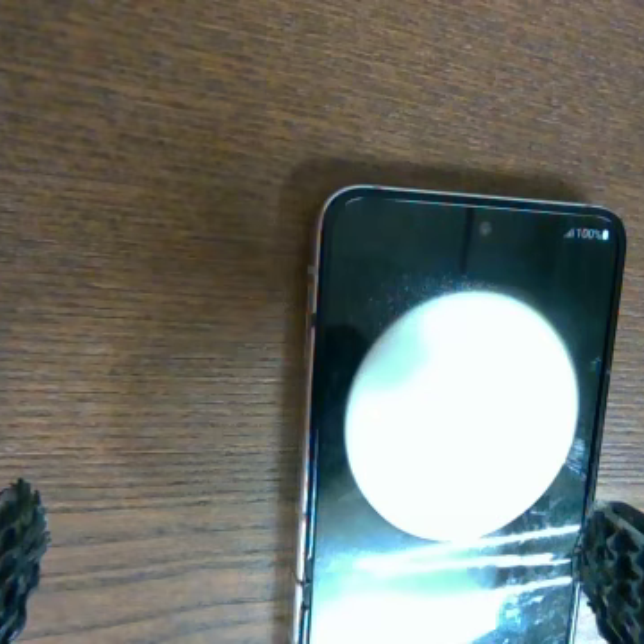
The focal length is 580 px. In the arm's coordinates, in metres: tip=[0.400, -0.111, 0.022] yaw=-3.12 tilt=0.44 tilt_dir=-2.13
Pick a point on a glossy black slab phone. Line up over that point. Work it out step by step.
Glossy black slab phone: at (417, 247)
Going straight down, the gripper lands at: (283, 464)
Gap right in the picture: about 0.027 m
Gap up in the picture: about 0.047 m
Picture right, in the arm's axes = (cos(yaw), sin(yaw)) = (cos(-3.12), sin(-3.12)) = (-1.000, -0.022)
Picture up, in the arm's axes = (-sin(yaw), cos(yaw)) = (0.022, -1.000)
Move = gap right * picture right + gap up * picture up = 0.027 * (-1.000, -0.022) + 0.047 * (0.022, -1.000) = (-0.026, -0.048) m
Goal = tip + move = (0.400, -0.111) + (-0.026, -0.048) = (0.374, -0.159) m
Length of the move = sqrt((-0.026)^2 + (-0.048)^2) = 0.055 m
Lined up already (within 0.02 m)? 0.055 >= 0.02, so no
